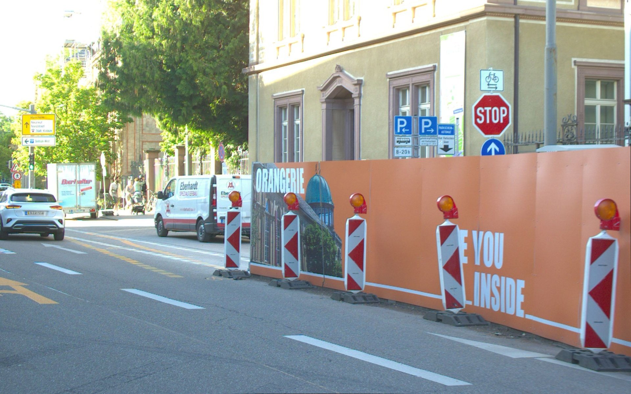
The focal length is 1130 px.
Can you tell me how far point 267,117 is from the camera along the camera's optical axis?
41.1m

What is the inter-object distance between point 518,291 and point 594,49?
54.5ft

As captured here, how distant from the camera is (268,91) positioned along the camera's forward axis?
134 ft

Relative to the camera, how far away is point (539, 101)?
1076 inches

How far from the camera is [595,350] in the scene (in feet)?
33.6

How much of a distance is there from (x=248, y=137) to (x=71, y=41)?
3518 centimetres

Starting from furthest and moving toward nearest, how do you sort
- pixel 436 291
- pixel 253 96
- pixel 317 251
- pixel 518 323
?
pixel 253 96, pixel 317 251, pixel 436 291, pixel 518 323

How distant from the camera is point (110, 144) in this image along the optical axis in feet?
198

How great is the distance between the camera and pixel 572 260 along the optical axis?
37.4 feet

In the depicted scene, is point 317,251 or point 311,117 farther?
point 311,117

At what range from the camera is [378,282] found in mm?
16130

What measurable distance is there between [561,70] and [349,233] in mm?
9387

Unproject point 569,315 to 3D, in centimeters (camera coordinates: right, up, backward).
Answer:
(261, -124, -1148)

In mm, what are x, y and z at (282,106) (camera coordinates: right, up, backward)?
(-1094, 3034, -39747)

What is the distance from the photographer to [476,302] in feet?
45.0

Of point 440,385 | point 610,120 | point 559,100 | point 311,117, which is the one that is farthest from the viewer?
point 311,117

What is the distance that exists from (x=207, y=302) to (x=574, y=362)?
5904 millimetres

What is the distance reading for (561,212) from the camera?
38.5ft

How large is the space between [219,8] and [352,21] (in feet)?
31.2

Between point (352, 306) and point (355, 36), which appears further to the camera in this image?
point (355, 36)

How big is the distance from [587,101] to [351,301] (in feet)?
46.7

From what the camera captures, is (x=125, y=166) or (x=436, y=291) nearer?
(x=436, y=291)

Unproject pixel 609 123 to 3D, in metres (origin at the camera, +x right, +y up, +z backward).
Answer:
(7.47, 1.73, -28.44)
